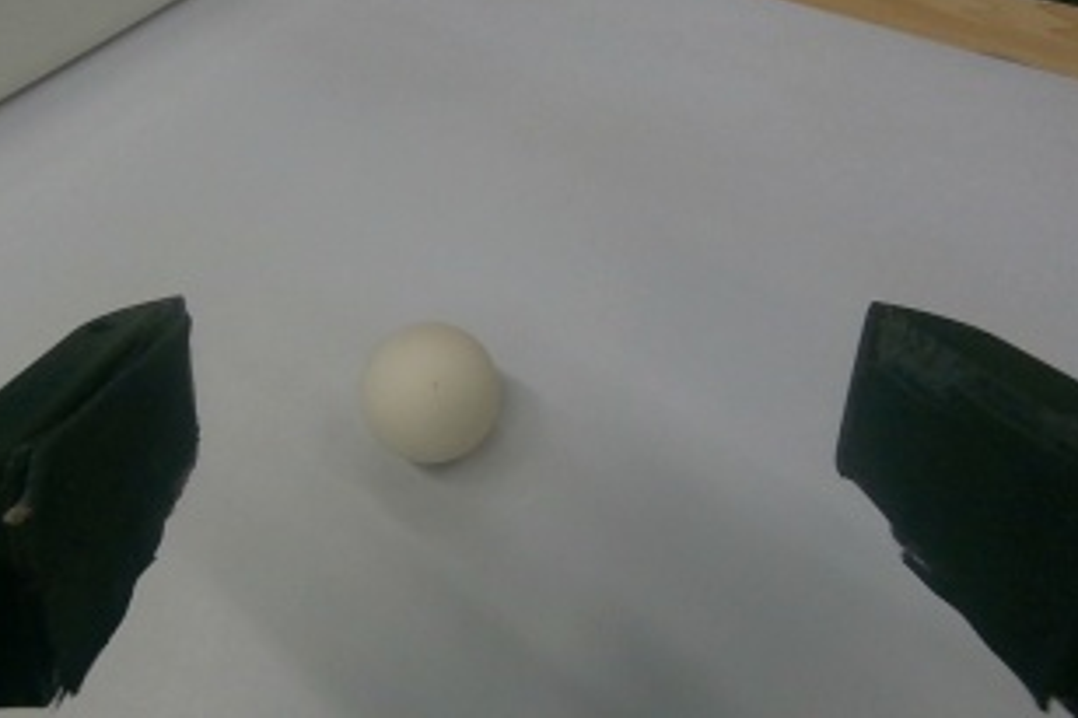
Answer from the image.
The smooth cream-coloured ball has a depth from the camera of 8 in.
